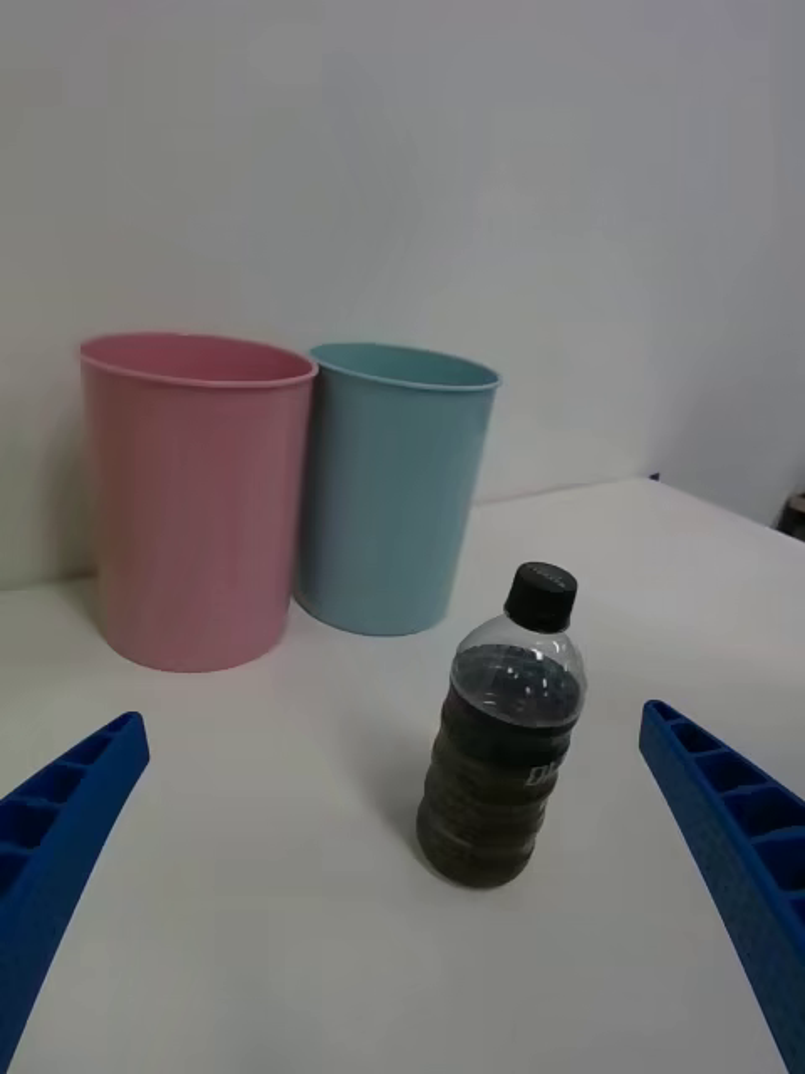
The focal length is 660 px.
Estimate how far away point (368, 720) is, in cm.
47.5
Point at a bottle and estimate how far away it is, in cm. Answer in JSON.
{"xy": [503, 754], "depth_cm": 31.9}
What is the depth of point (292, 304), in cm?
59.3
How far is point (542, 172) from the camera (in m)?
0.69
